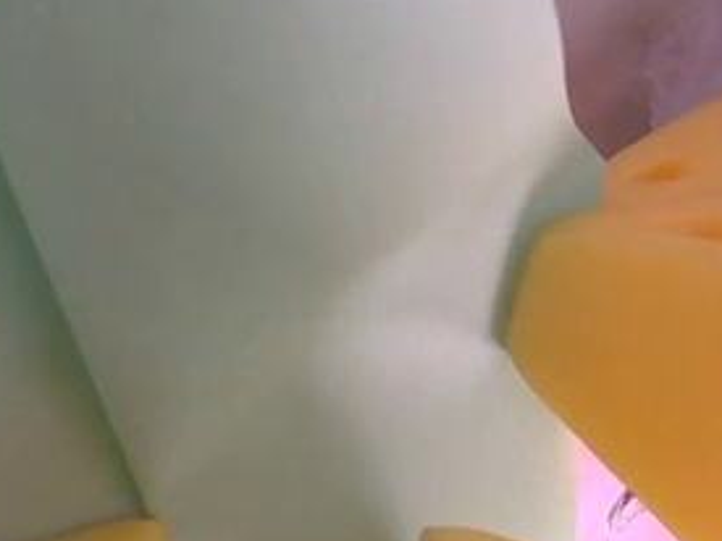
Estimate the distance that separates the point at <132, 93> and the point at <22, 476>. Give it in cm.

3 cm

Tell me how far into the scene the point at <452, 56> sits, measured from the camera. Give it in cm.

9 cm

Measure the straight-line distance from the point at <3, 153> to the point at <452, 56>. Give it in cm.

4 cm

